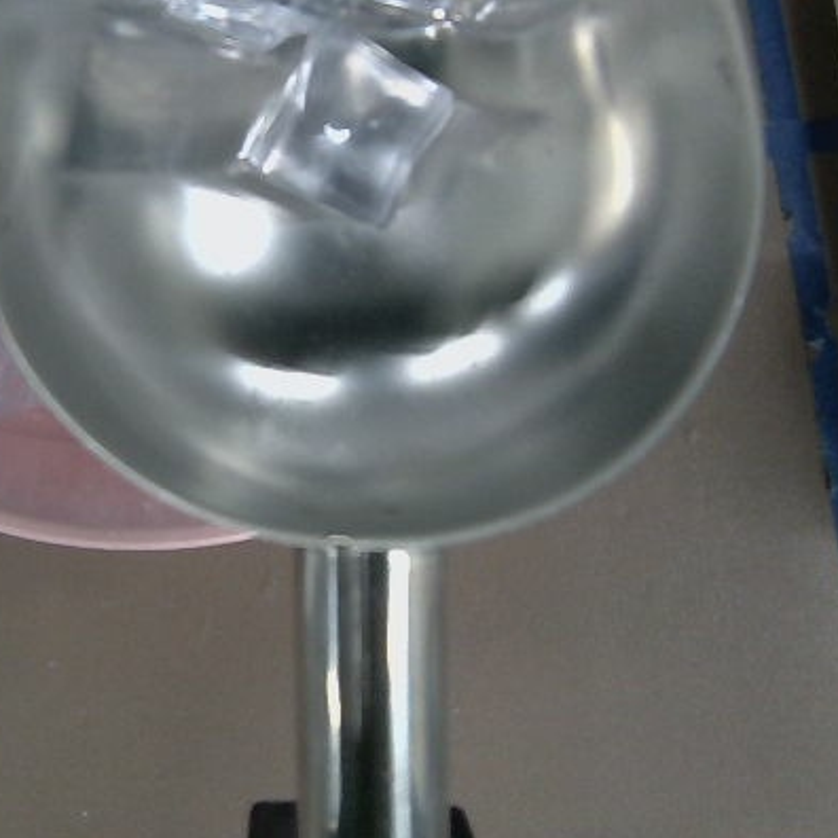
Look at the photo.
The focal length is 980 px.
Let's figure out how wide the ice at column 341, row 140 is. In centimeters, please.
2 centimeters
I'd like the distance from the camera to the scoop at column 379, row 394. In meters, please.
0.12 meters
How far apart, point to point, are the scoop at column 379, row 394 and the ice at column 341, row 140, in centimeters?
4 centimeters
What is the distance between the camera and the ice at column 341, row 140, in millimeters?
135 millimeters
